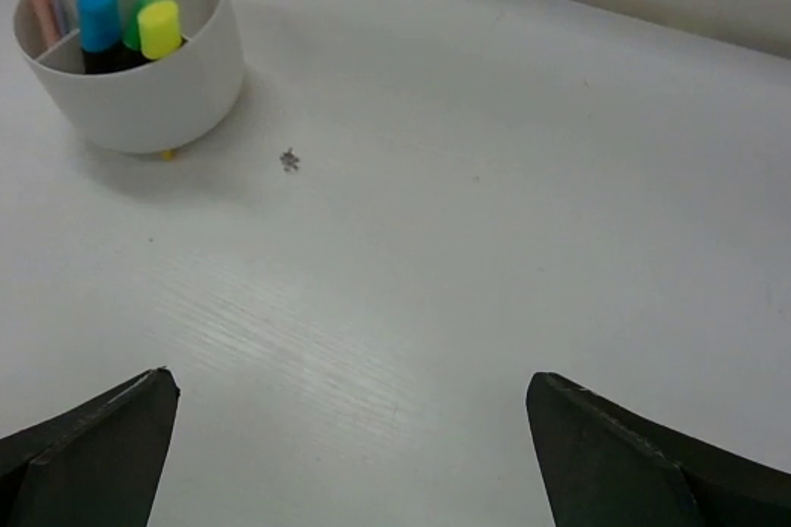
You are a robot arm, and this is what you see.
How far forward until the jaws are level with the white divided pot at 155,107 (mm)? Roughly 279 mm.
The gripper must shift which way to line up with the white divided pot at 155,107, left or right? It's left for the white divided pot at 155,107.
